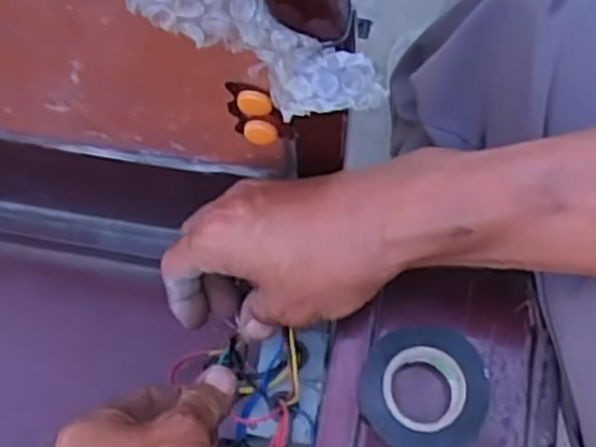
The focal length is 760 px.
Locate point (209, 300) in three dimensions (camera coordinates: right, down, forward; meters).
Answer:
(-0.049, 0.043, 0.431)

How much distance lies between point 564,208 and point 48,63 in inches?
9.12

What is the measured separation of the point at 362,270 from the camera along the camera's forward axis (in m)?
0.336

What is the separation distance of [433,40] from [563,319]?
0.816 feet

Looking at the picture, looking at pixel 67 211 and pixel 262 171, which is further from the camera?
pixel 67 211

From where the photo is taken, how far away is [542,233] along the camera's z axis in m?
0.317

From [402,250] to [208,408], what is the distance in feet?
0.447

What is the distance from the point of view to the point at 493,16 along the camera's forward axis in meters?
0.408

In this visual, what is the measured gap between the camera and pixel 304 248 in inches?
13.53

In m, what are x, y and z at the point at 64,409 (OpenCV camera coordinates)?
(-0.167, 0.134, 0.559)

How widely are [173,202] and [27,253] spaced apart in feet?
0.418

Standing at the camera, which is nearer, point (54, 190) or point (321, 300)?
point (321, 300)

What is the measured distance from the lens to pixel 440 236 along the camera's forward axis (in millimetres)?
322

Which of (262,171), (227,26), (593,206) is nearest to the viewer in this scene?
(227,26)

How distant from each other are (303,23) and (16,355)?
391mm

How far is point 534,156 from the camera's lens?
0.323 meters

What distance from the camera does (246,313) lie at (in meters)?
0.415

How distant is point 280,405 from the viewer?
42.8 cm

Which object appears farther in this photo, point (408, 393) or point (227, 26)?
point (408, 393)

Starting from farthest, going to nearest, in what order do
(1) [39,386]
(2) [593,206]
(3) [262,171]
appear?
(1) [39,386] > (3) [262,171] > (2) [593,206]

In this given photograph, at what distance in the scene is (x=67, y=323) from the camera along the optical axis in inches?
22.71

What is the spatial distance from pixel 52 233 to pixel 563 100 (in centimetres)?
38.5

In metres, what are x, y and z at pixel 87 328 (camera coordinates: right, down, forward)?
(-0.156, 0.078, 0.577)
